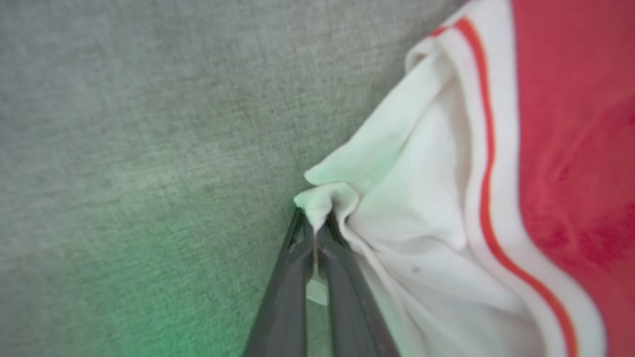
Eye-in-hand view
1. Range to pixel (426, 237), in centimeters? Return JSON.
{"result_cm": 9.2}
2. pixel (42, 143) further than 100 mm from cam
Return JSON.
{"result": false}
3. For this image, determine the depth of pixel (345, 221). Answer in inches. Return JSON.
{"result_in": 3.6}
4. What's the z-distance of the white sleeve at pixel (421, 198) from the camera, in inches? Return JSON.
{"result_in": 3.5}
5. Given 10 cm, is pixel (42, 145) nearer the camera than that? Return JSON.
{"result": true}
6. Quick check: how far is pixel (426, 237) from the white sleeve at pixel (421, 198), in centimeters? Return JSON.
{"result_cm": 1.6}
